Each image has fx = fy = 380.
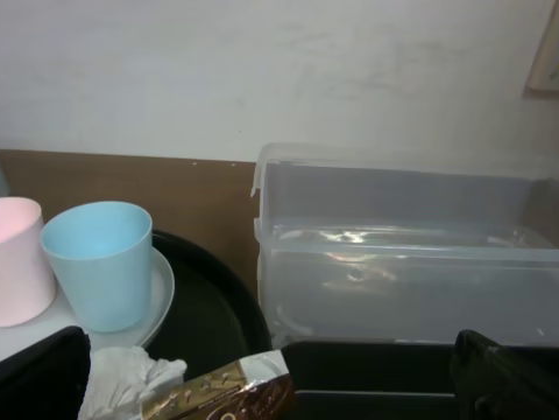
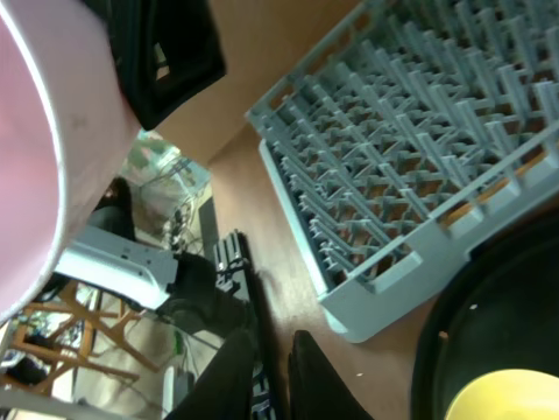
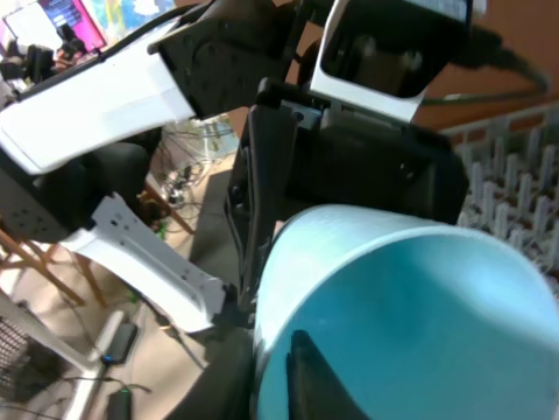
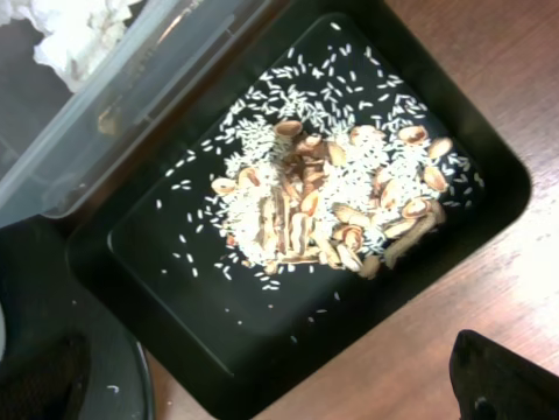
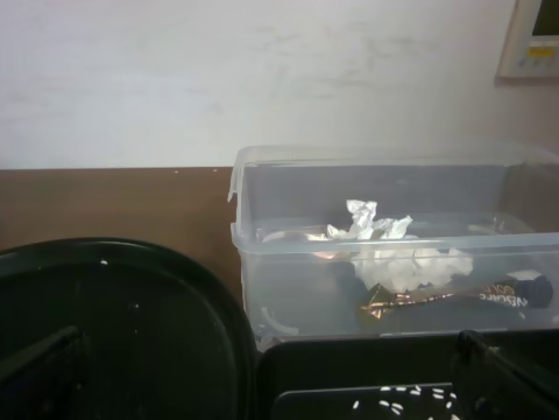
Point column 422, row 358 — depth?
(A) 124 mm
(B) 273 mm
(B)
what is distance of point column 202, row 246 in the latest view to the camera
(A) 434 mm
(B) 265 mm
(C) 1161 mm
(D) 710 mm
(A)
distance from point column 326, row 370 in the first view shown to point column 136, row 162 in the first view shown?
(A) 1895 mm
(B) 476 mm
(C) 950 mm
(B)
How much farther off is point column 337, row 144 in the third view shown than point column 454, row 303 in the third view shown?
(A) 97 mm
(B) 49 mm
(B)
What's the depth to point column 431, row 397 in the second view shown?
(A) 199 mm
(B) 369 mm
(B)
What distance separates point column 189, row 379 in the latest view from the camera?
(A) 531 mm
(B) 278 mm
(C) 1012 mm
(B)
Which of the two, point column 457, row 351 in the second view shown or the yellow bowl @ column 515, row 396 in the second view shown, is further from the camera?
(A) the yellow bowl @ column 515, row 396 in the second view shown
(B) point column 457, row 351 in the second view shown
(B)
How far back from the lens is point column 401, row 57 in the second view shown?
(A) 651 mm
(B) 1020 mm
(A)
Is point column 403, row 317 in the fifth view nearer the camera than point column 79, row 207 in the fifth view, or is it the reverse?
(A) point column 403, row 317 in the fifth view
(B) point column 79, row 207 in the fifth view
(A)
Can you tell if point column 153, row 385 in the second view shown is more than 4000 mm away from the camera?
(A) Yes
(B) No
(B)
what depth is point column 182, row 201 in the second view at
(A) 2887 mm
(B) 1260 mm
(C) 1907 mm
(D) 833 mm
(A)
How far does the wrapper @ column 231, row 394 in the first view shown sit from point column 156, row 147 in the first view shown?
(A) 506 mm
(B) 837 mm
(A)
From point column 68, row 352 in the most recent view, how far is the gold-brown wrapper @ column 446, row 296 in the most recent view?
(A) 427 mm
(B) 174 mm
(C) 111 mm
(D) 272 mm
(D)
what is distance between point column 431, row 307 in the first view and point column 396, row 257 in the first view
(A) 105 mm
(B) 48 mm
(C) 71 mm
(C)
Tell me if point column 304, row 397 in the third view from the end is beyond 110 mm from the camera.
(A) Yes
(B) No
(B)
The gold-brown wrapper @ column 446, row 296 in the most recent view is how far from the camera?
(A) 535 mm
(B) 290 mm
(B)
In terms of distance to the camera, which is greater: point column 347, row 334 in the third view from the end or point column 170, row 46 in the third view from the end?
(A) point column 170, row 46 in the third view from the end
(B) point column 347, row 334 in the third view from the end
(A)
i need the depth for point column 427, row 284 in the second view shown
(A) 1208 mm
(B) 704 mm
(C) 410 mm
(C)
